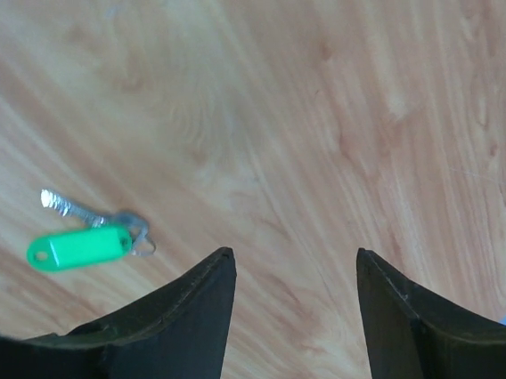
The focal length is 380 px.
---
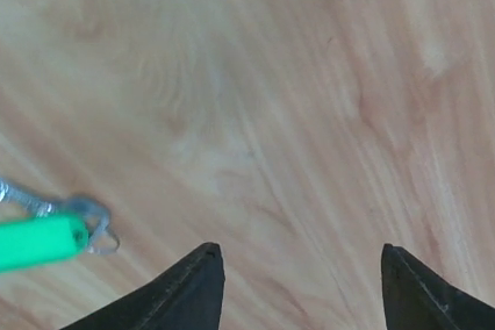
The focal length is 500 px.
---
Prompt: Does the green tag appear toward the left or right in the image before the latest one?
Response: left

